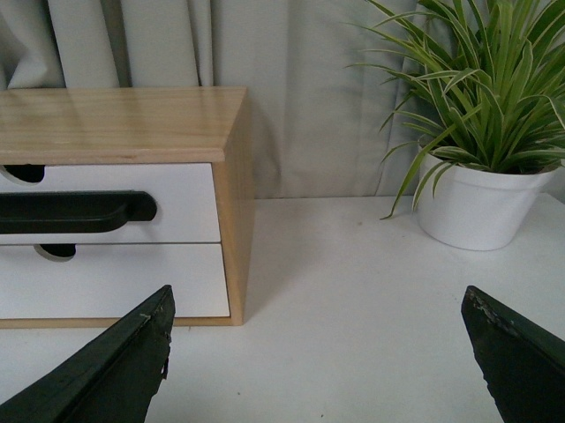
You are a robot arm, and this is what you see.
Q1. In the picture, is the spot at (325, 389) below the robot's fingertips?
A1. Yes.

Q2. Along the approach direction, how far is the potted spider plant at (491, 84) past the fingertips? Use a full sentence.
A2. For the fingertips to be even with the potted spider plant at (491, 84), the arm must advance 13.5 inches.

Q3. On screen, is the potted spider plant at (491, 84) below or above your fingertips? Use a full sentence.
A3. The potted spider plant at (491, 84) appears above the fingertips in the 2D image.

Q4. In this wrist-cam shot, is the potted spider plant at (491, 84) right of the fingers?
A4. Yes.

